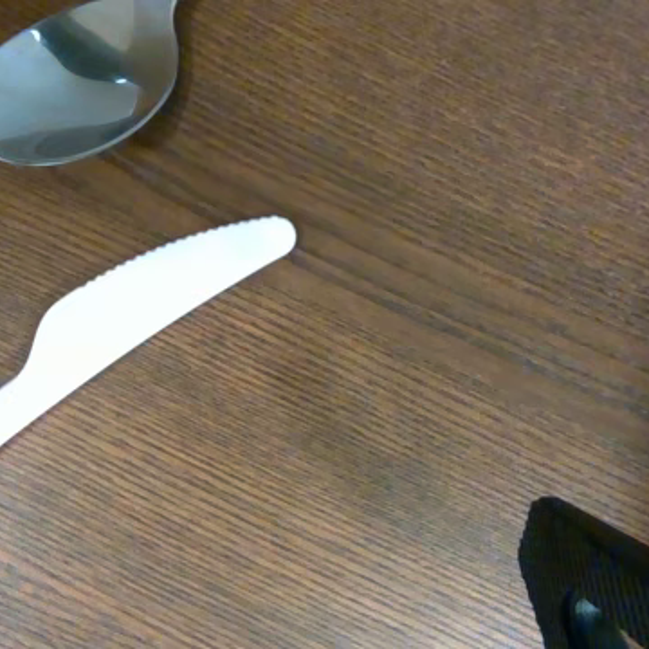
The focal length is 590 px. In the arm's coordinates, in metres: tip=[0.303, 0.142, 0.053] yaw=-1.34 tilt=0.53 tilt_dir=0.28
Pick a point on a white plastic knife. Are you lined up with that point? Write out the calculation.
White plastic knife: at (130, 303)
Where the gripper would land: (254, 466)
Gap right in the image ≈ -0.034 m
Gap up in the image ≈ 0.044 m
Image right, in the arm's axes = (cos(yaw), sin(yaw)) = (cos(-1.34), sin(-1.34)) = (0.229, -0.973)
Image up, in the arm's axes = (-sin(yaw), cos(yaw)) = (0.973, 0.229)
Move = gap right × image right + gap up × image up = -0.034 × (0.229, -0.973) + 0.044 × (0.973, 0.229) = (0.035, 0.043) m
Goal = tip + move = (0.303, 0.142) + (0.035, 0.043) = (0.338, 0.185) m
Length of the move = √(0.035² + 0.043²) = 0.055 m
Lined up (within 0.02 m)? 0.055 ≥ 0.02, so no
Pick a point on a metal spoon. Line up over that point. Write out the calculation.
Metal spoon: at (71, 87)
Where the gripper would land: (254, 466)
Gap right in the image ≈ -0.048 m
Gap up in the image ≈ 0.099 m
Image right, in the arm's axes = (cos(yaw), sin(yaw)) = (cos(-1.34), sin(-1.34)) = (0.229, -0.973)
Image up, in the arm's axes = (-sin(yaw), cos(yaw)) = (0.973, 0.229)
Move = gap right × image right + gap up × image up = -0.048 × (0.229, -0.973) + 0.099 × (0.973, 0.229) = (0.085, 0.069) m
Goal = tip + move = (0.303, 0.142) + (0.085, 0.069) = (0.388, 0.211) m
Length of the move = √(0.085² + 0.069²) = 0.109 m
Already lined up (within 0.02 m)? 0.109 ≥ 0.02, so no
